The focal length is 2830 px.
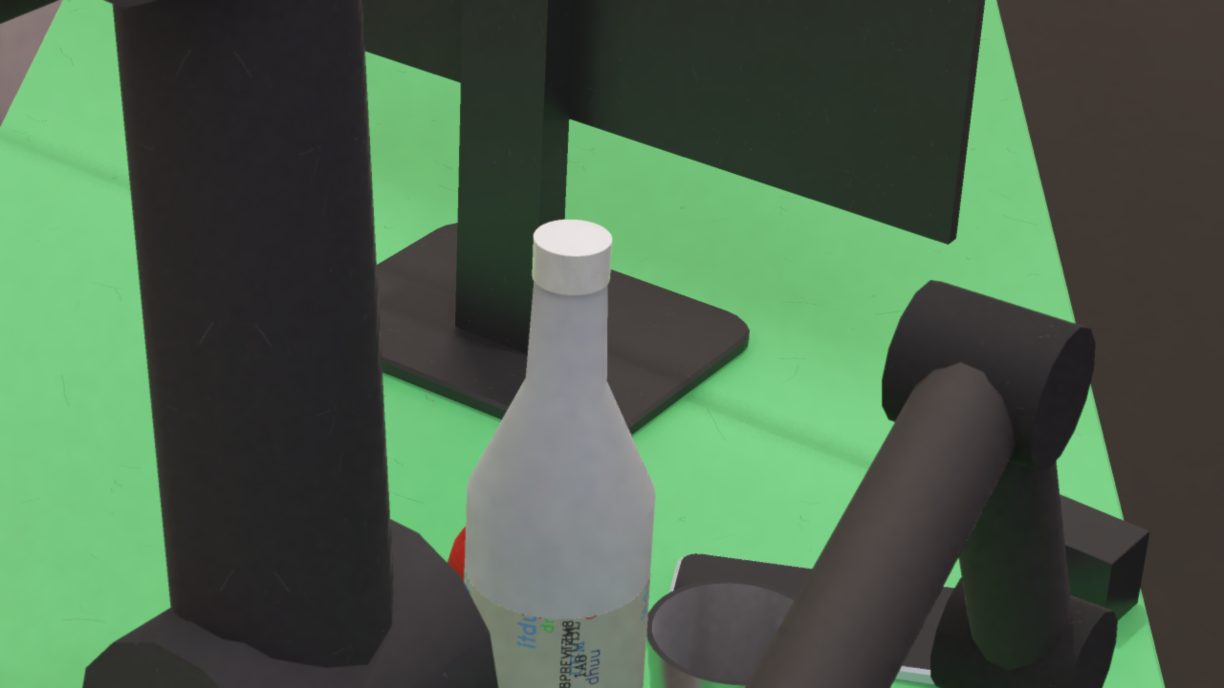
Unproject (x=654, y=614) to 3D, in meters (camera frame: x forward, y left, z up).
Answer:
(1.228, -0.018, -0.118)

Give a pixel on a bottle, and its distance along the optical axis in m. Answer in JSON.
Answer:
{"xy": [563, 493], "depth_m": 1.103}

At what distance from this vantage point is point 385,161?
181.1cm

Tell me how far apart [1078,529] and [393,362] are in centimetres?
40.2

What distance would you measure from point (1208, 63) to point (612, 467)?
3.265m

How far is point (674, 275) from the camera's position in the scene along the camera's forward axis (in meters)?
1.696

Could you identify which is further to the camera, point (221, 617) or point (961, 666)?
point (961, 666)

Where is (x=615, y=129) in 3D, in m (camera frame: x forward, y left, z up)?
(1.520, -0.002, 0.115)

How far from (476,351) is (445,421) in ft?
0.208

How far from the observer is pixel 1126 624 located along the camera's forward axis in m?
1.401

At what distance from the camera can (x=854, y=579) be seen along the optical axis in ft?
3.024

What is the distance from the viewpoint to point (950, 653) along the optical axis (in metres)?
1.139

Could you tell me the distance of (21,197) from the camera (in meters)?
1.744

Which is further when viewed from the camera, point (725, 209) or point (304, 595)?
point (725, 209)

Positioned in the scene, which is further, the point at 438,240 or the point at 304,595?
the point at 438,240

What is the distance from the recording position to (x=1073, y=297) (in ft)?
11.666

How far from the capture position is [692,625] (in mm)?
1255

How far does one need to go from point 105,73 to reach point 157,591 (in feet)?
2.022
